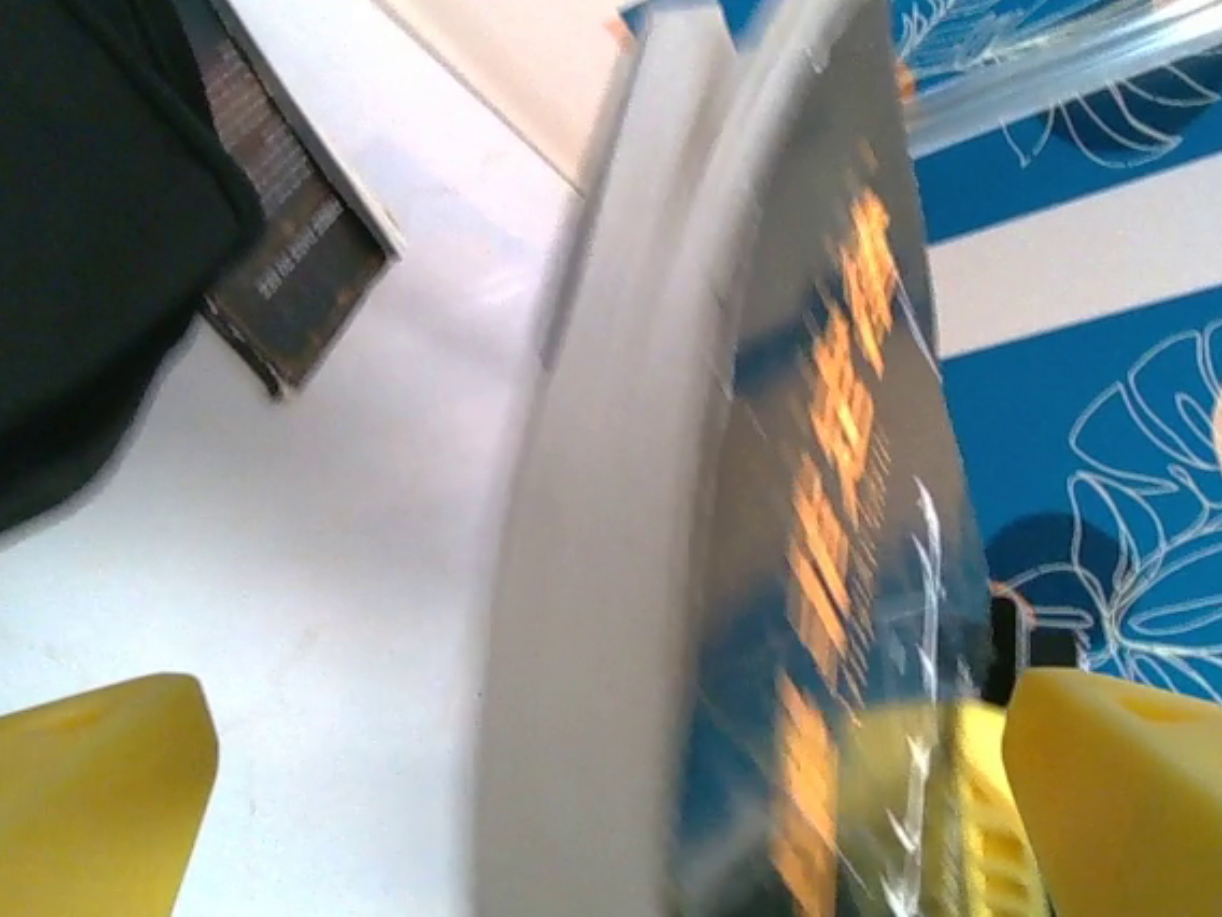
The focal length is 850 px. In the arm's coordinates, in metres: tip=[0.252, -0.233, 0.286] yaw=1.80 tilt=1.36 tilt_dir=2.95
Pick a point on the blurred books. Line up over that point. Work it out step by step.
Blurred books: at (766, 532)
Going straight down, the gripper lands at: (611, 709)
Error right in the picture ≈ 0.004 m
Error up in the picture ≈ 0.019 m
Picture right, in the arm's axes = (cos(yaw), sin(yaw)) = (cos(1.80), sin(1.80)) = (-0.227, 0.974)
Picture up, in the arm's axes = (-sin(yaw), cos(yaw)) = (-0.974, -0.227)
Move = error right × picture right + error up × picture up = 0.004 × (-0.227, 0.974) + 0.019 × (-0.974, -0.227) = (-0.019, 0.000) m
New position = tip + move = (0.252, -0.233) + (-0.019, 0.000) = (0.233, -0.233) m
Length of the move = √((-0.019)² + 0.000²) = 0.019 m
Lined up already (within 0.02 m)? 0.019 < 0.02, so yes
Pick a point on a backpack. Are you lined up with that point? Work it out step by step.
Backpack: at (35, 207)
Going straight down, the gripper lands at: (611, 709)
Error right in the picture ≈ -0.030 m
Error up in the picture ≈ 0.134 m
Picture right, in the arm's axes = (cos(yaw), sin(yaw)) = (cos(1.80), sin(1.80)) = (-0.227, 0.974)
Picture up, in the arm's axes = (-sin(yaw), cos(yaw)) = (-0.974, -0.227)
Move = error right × picture right + error up × picture up = -0.030 × (-0.227, 0.974) + 0.134 × (-0.974, -0.227) = (-0.124, -0.060) m
New position = tip + move = (0.252, -0.233) + (-0.124, -0.060) = (0.128, -0.293) m
Length of the move = √((-0.124)² + (-0.060)²) = 0.138 m
Lined up (within 0.02 m)? 0.138 ≥ 0.02, so no
